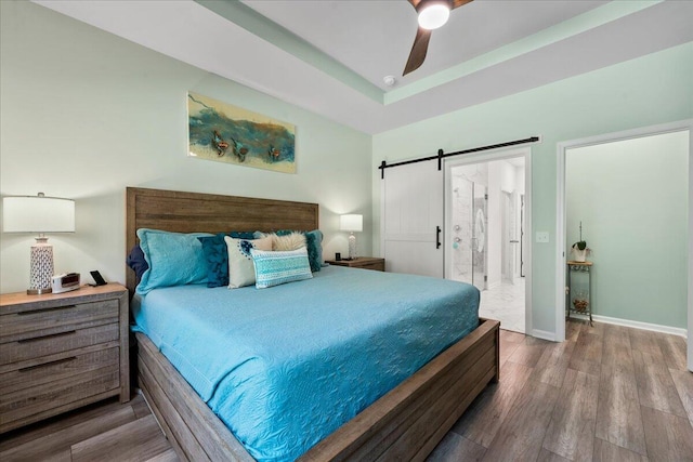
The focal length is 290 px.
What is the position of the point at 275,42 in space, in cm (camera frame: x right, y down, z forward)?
(-57, -150, 234)

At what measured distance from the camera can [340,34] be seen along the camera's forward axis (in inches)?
95.7

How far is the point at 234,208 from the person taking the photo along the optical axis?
2.92m

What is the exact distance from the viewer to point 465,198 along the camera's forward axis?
5070 mm

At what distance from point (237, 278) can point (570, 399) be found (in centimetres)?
238

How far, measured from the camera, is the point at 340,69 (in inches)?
114

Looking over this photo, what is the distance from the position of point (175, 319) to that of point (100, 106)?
1853 mm

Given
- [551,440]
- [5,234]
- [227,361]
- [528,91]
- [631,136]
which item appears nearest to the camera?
[227,361]

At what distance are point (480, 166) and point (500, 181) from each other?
33.1 inches

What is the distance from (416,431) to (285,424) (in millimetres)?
729

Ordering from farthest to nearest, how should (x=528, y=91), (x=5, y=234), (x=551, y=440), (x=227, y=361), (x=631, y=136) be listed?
(x=528, y=91) → (x=631, y=136) → (x=5, y=234) → (x=551, y=440) → (x=227, y=361)

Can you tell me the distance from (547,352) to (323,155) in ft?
10.6

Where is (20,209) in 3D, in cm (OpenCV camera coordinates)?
(-189, -13, 170)

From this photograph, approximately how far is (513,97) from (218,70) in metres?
3.09

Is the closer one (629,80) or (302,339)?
(302,339)

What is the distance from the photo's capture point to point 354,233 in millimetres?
4402

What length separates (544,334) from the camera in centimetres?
304

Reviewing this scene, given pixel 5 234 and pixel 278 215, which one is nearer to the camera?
pixel 5 234

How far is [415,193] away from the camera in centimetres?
412

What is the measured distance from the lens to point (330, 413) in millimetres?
1010

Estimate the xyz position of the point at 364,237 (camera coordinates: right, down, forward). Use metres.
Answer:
(0.28, 0.10, 4.54)

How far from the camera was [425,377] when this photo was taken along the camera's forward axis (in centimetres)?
138

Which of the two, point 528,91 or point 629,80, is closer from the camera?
point 629,80
